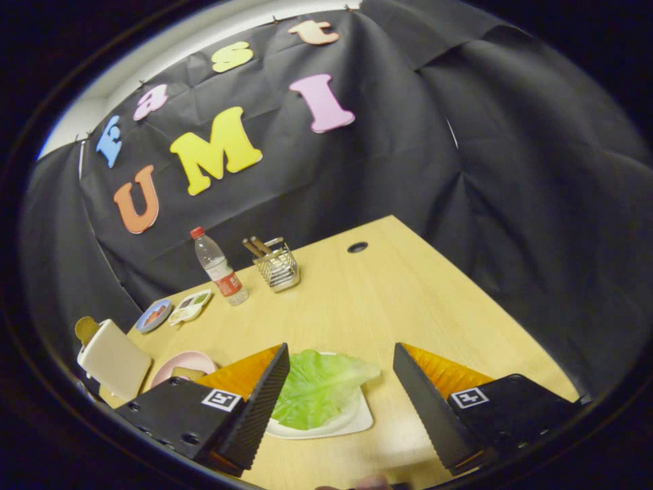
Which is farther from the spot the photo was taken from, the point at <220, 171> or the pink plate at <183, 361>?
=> The point at <220, 171>.
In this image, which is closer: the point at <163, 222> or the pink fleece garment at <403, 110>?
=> I can't spot any pink fleece garment.
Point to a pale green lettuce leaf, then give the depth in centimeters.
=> <318, 384>, 18.2 centimetres
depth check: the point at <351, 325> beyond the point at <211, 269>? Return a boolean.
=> False
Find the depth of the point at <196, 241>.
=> 45.8 centimetres.
